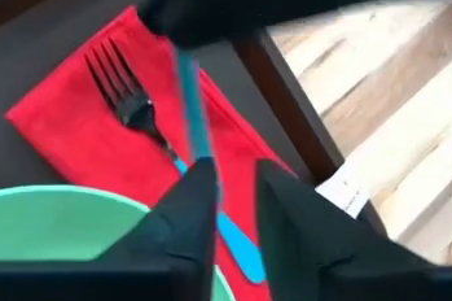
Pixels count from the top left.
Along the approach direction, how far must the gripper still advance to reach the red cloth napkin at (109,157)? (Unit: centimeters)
15.2 cm
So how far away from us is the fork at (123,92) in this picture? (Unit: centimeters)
27.9 cm
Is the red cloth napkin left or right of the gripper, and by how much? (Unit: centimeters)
7.2 cm left
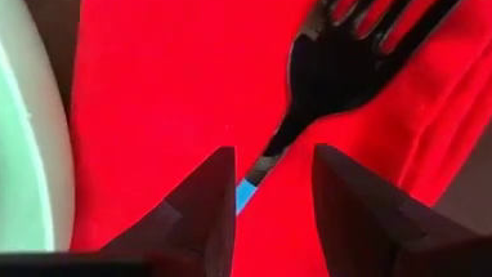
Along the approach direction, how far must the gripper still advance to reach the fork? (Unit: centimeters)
0.8 cm
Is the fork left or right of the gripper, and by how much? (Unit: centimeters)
1.8 cm right
